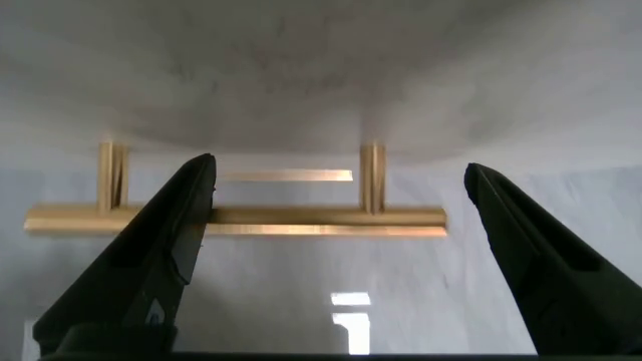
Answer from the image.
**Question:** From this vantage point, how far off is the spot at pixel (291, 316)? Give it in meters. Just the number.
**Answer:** 0.551

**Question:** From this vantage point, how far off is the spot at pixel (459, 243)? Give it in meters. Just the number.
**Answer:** 0.579

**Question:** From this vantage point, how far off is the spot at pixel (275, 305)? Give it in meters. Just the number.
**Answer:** 0.551

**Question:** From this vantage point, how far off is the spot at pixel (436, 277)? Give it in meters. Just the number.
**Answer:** 0.572

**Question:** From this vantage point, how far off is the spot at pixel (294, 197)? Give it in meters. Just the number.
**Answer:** 0.559

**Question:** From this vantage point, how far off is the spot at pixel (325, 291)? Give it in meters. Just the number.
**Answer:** 0.557

